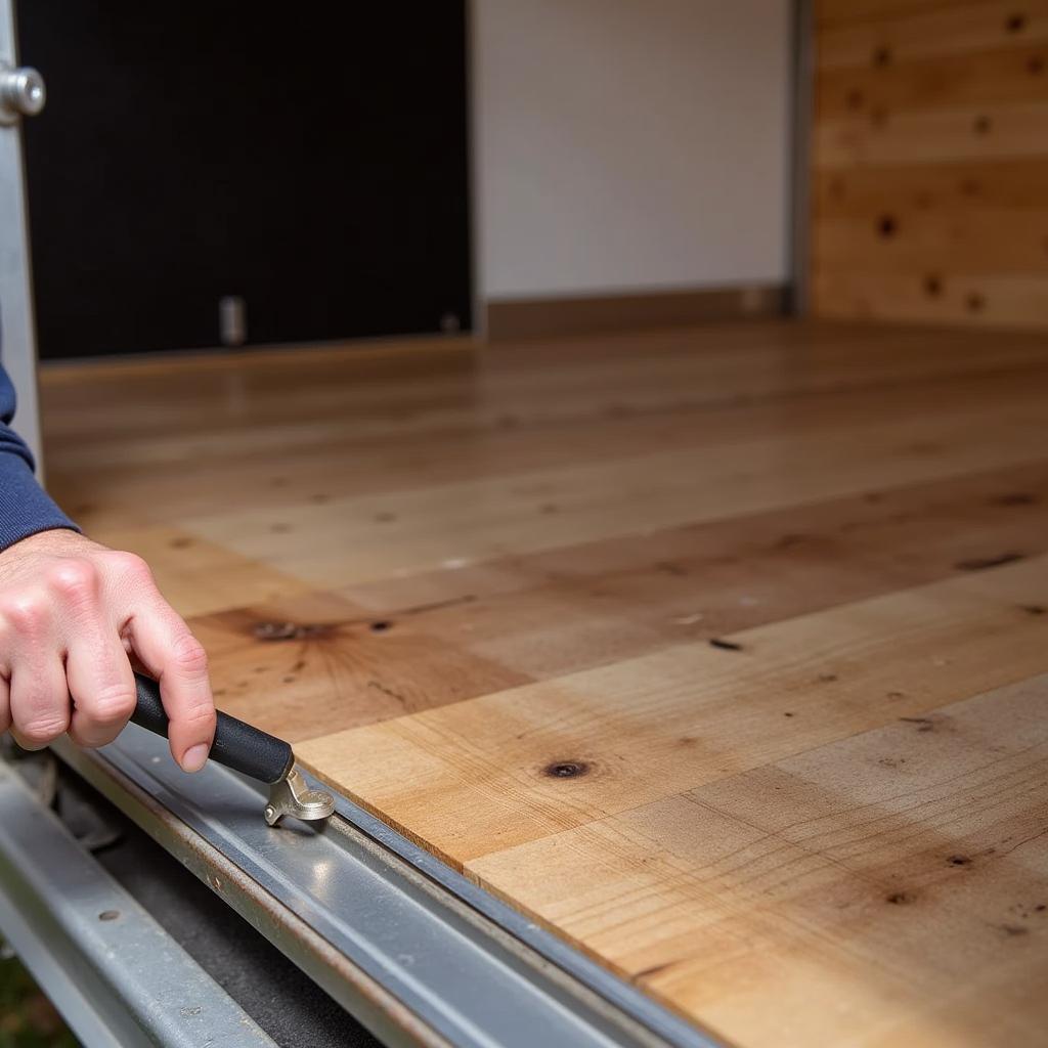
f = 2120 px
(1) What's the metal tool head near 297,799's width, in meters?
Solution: Around 0.03 m, I'd say.
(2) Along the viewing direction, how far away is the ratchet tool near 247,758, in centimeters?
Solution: 95 cm.
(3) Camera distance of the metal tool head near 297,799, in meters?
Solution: The depth is 0.99 m.
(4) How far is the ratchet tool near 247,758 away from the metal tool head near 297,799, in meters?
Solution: Just about 0.05 m.
